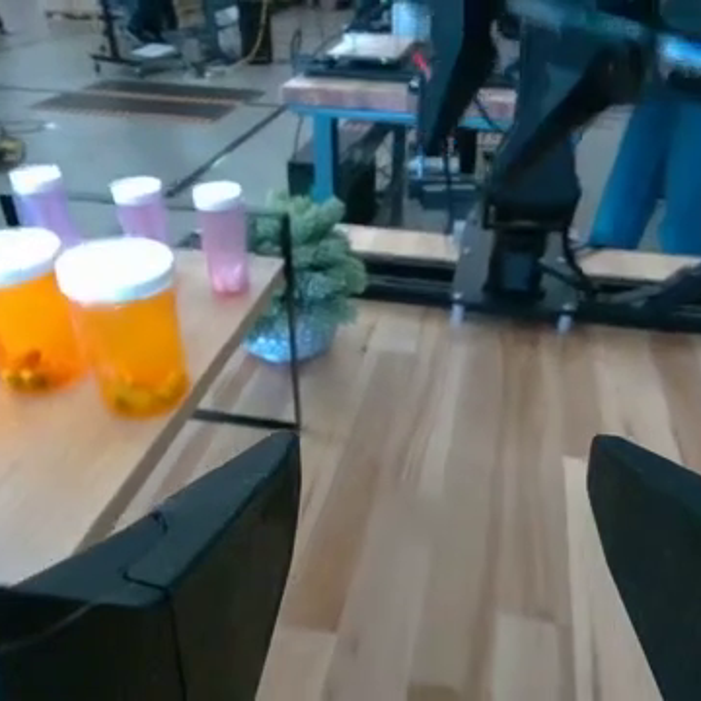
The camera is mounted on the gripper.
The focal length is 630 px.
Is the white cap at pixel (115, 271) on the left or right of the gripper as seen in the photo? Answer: left
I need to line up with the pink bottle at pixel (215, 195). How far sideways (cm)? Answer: 11.4 centimetres to the left
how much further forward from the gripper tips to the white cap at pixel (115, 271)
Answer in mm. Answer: approx. 155 millimetres
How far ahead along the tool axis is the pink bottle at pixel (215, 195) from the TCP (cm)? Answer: approx. 26.6 centimetres
